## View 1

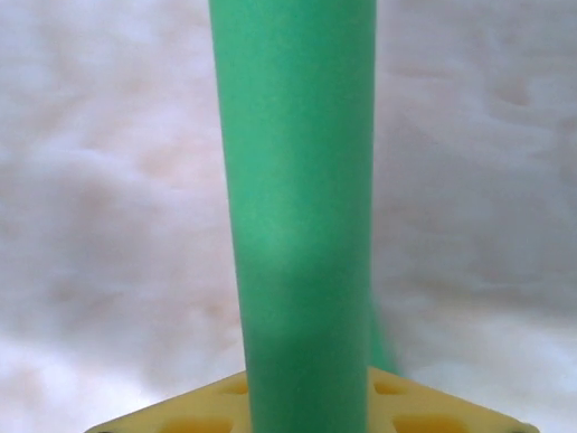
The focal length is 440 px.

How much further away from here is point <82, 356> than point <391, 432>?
163 millimetres
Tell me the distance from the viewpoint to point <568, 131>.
137 millimetres
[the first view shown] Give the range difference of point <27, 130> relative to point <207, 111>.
56 millimetres
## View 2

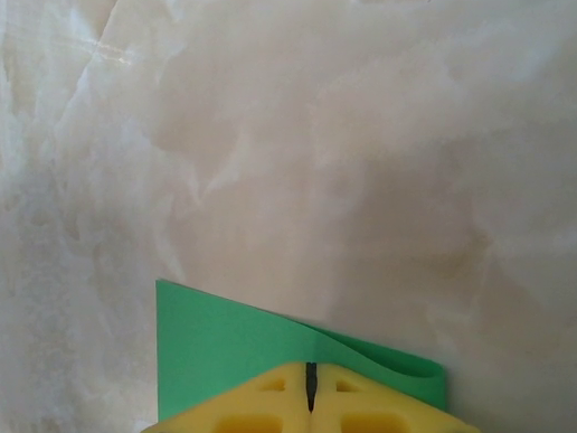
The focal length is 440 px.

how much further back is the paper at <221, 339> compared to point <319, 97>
25 millimetres
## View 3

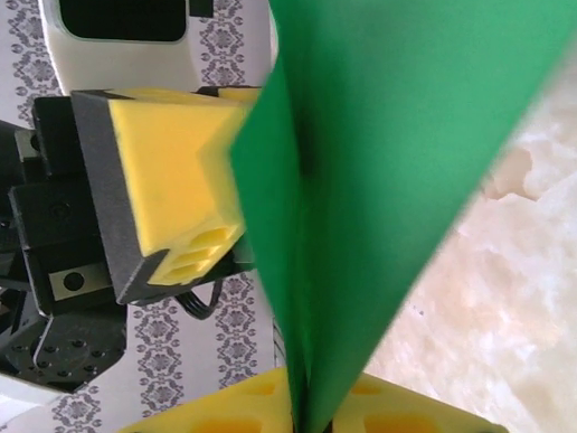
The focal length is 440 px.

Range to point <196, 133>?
94 millimetres
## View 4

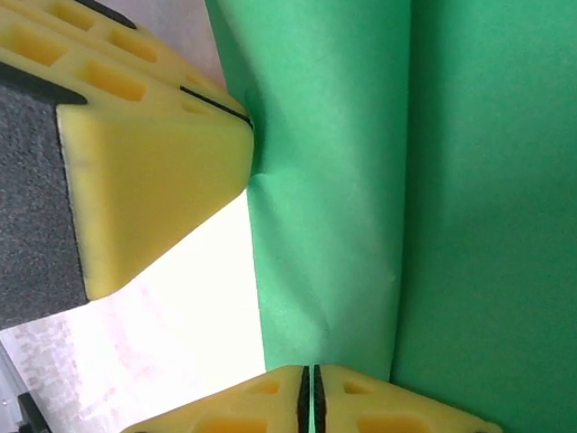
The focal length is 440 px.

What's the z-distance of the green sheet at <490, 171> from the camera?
58 millimetres
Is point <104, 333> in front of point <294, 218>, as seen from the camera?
no
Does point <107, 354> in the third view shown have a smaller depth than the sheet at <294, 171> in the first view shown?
no
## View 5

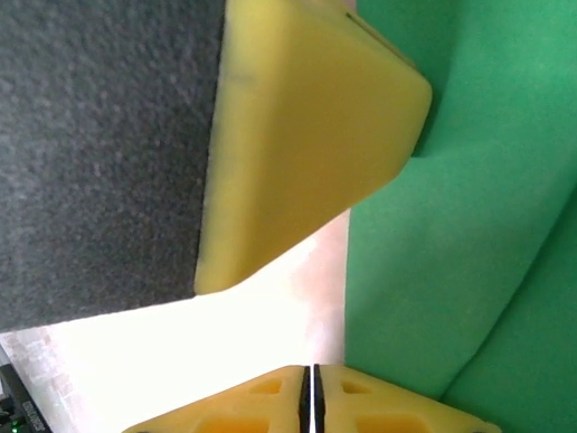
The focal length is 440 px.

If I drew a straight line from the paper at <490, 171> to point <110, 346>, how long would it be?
194 millimetres
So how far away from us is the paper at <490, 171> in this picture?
61 millimetres
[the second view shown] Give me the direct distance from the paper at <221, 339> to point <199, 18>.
86 millimetres
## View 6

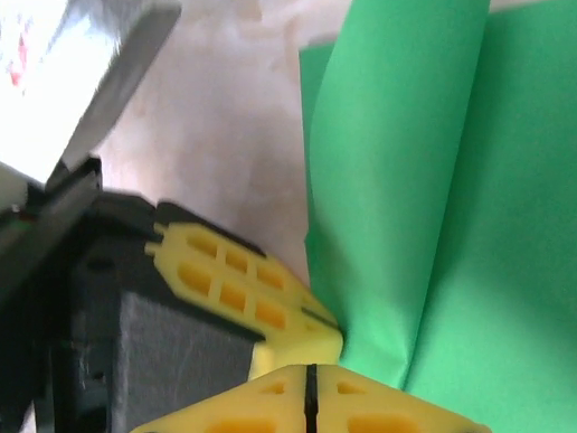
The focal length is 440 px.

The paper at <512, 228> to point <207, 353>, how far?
79 millimetres
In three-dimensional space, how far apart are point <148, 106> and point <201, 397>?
145 millimetres
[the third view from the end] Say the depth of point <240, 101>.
93 millimetres
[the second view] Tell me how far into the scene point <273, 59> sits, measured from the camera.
101 millimetres
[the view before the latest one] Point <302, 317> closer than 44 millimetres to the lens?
no
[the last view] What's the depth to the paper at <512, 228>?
101 millimetres
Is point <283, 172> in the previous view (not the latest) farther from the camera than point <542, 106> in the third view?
no
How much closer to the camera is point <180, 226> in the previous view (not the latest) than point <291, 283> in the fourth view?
45 millimetres
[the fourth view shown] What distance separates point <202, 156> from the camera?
78 millimetres
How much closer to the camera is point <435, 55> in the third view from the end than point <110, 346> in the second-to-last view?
145 millimetres
